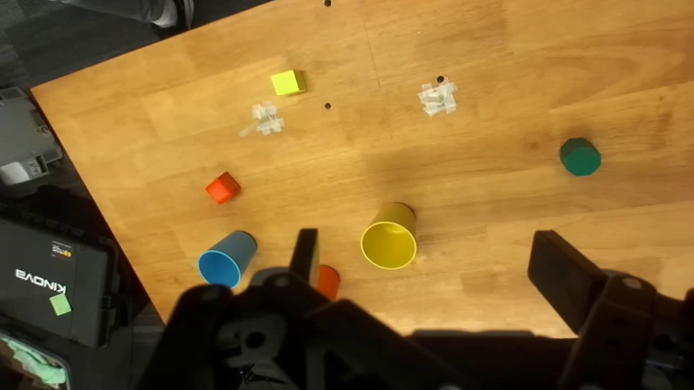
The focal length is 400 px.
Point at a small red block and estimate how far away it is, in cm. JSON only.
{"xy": [222, 187], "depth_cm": 64.1}
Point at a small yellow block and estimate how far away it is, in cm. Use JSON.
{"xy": [288, 82], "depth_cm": 53.5}
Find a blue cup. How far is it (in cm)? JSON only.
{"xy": [227, 260], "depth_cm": 69.6}
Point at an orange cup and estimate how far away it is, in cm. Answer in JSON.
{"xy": [328, 282], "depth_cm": 65.8}
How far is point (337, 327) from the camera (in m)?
0.089
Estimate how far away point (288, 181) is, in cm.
64.0
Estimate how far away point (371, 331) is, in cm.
8.7
